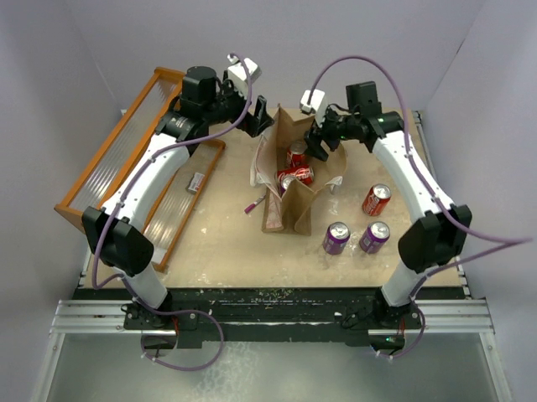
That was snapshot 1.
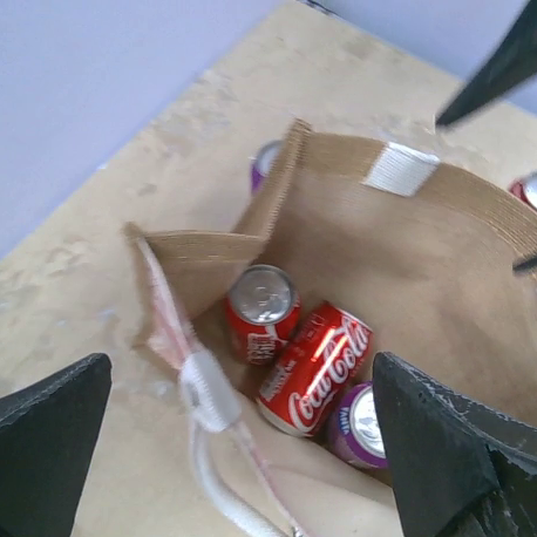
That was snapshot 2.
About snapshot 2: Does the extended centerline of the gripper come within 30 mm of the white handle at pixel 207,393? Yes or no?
No
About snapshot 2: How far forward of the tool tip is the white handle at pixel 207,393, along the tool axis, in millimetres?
24
